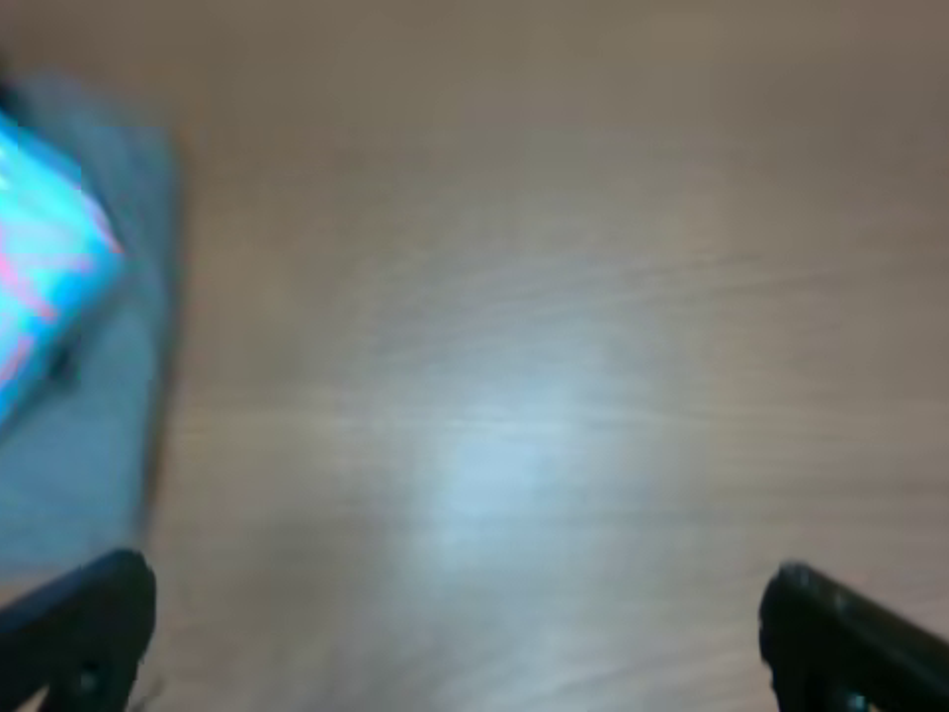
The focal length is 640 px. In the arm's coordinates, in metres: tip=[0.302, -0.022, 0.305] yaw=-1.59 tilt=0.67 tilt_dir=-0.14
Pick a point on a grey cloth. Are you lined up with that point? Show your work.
Grey cloth: pixel (40, 503)
Going straight down, the gripper lands at: (410, 515)
Gap right in the picture ≈ -0.188 m
Gap up in the picture ≈ 0.006 m
Picture right, in the arm's axes = (cos(yaw), sin(yaw)) = (cos(-1.59), sin(-1.59)) = (-0.019, -1.000)
Picture up, in the arm's axes = (-sin(yaw), cos(yaw)) = (1.000, -0.019)
Move = gap right · picture right + gap up · picture up = -0.188 · (-0.019, -1.000) + 0.006 · (1.000, -0.019) = (0.010, 0.188) m
Target = tip + move = (0.302, -0.022) + (0.010, 0.188) = (0.312, 0.166) m
Distance to move = √(0.010² + 0.188²) = 0.188 m
Lined up (within 0.02 m)? 0.188 ≥ 0.02, so no
